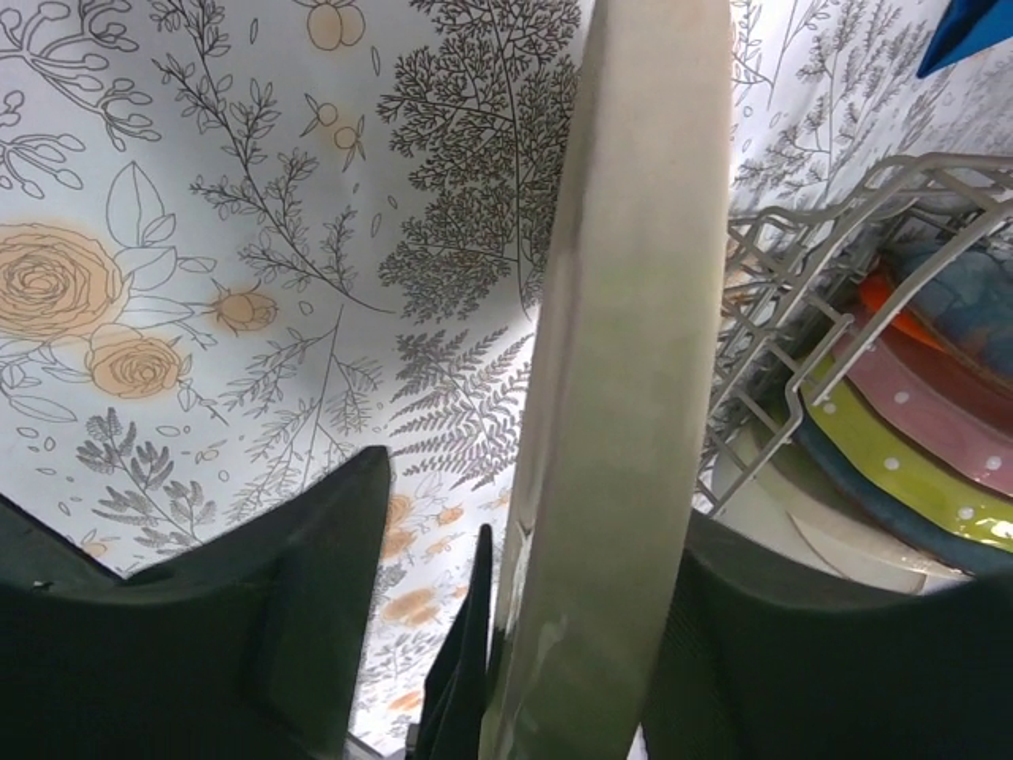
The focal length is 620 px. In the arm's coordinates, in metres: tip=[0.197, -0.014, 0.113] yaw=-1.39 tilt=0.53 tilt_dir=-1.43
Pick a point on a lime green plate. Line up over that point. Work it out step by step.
Lime green plate: at (969, 510)
Going straight down, the gripper lands at: (337, 235)
Offset right in the image ≈ 0.273 m
Offset up in the image ≈ -0.186 m
Image right, in the arm's axes = (cos(yaw), sin(yaw)) = (cos(-1.39), sin(-1.39)) = (0.180, -0.984)
Image up, in the arm's axes = (-sin(yaw), cos(yaw)) = (0.984, 0.180)
Move = offset right * image right + offset up * image up = 0.273 * (0.180, -0.984) + (-0.186) * (0.984, 0.180) = (-0.134, -0.302) m
New position = tip + move = (0.197, -0.014) + (-0.134, -0.302) = (0.063, -0.316) m
Length of the move = sqrt((-0.134)^2 + (-0.302)^2) = 0.330 m
Lined up before the move (within 0.02 m)? 0.330 >= 0.02, so no
